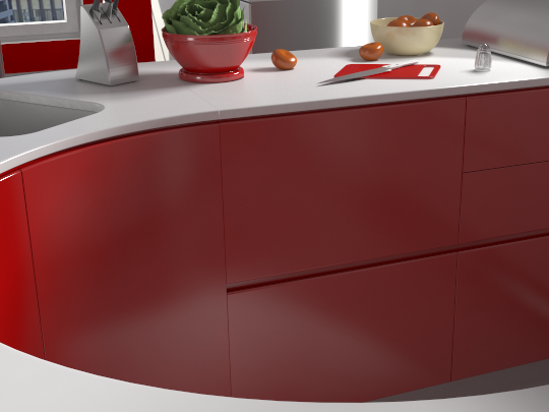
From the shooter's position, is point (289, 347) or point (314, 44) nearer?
point (289, 347)

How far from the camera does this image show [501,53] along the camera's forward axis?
95.5 inches

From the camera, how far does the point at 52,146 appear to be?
167cm

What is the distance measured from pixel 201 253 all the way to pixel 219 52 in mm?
477

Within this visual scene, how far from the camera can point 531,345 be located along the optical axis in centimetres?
240

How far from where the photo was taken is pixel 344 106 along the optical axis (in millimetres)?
1986

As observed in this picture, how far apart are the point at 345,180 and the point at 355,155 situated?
62mm

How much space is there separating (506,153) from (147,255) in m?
0.91

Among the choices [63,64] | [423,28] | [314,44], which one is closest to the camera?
[423,28]

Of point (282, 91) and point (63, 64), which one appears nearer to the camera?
point (282, 91)

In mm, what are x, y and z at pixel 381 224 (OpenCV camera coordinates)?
(253, 43, 2114)

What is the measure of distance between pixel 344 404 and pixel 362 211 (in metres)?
1.30

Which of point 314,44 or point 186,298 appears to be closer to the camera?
point 186,298

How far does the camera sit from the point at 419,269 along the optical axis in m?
2.19

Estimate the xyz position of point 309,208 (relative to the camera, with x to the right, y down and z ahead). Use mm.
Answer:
(79, 5, 2031)

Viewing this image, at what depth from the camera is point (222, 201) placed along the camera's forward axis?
1951 mm

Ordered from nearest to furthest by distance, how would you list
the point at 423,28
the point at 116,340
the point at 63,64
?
the point at 116,340, the point at 423,28, the point at 63,64

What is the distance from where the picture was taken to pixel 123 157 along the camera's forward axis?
1802mm

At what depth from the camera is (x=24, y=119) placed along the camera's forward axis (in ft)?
6.84

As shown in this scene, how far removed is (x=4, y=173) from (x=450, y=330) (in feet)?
3.99

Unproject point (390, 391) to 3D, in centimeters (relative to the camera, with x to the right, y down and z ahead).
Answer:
(30, 47, 228)

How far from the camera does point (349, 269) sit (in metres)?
2.14

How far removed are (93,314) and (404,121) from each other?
2.66 ft
